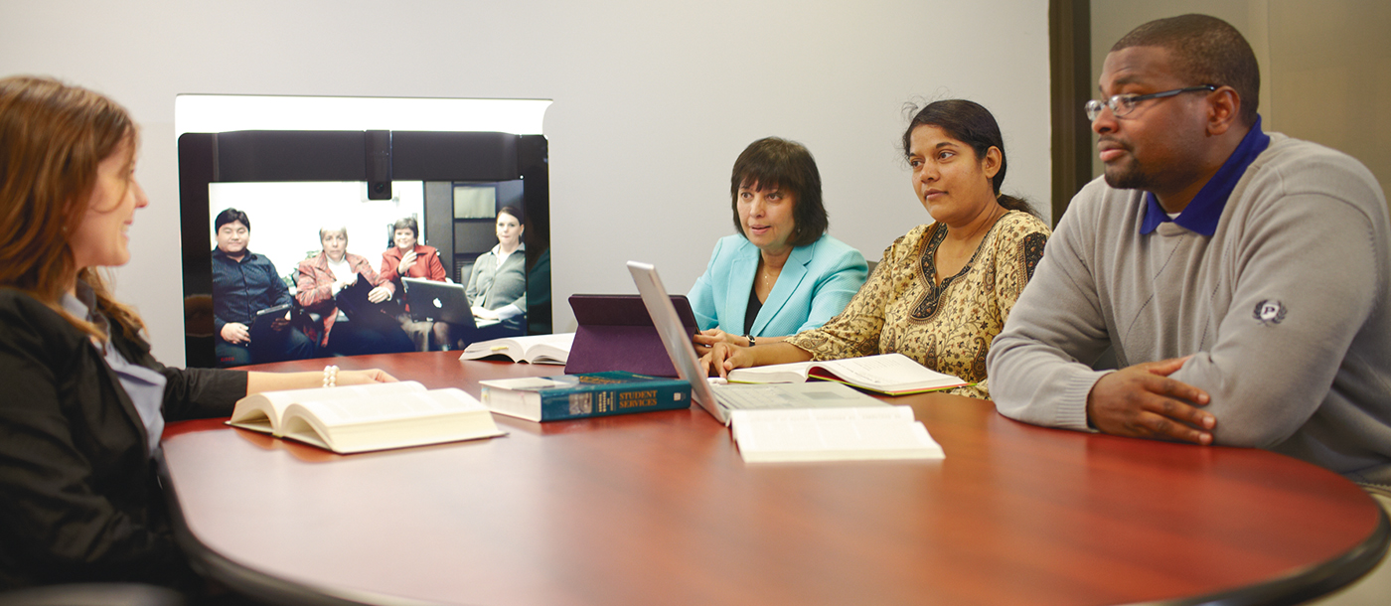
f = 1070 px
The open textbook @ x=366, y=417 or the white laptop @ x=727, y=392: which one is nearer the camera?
the open textbook
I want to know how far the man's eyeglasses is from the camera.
1.38 metres
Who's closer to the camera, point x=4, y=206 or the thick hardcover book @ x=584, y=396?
point x=4, y=206
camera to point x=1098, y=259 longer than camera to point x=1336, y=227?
yes
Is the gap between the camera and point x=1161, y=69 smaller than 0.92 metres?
no
